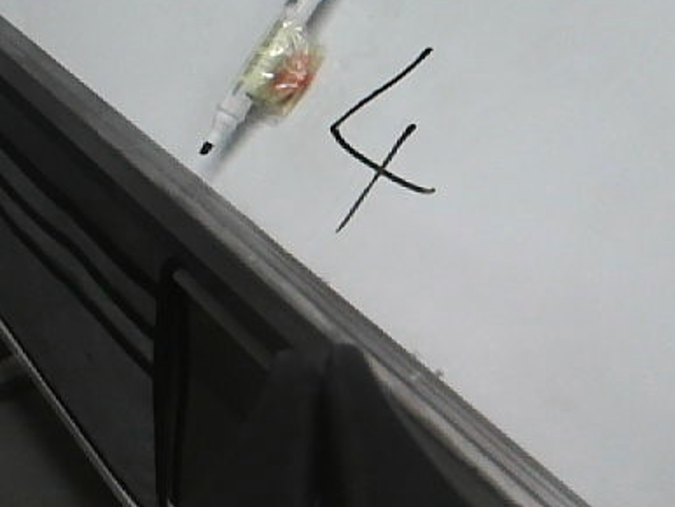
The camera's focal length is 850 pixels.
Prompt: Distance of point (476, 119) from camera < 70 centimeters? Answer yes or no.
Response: yes

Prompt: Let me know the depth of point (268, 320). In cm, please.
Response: 42.7 centimeters

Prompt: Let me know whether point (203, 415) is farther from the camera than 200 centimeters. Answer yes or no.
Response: no

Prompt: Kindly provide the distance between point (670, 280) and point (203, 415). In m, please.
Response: 0.415 meters

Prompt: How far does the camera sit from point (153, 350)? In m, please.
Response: 0.659 meters

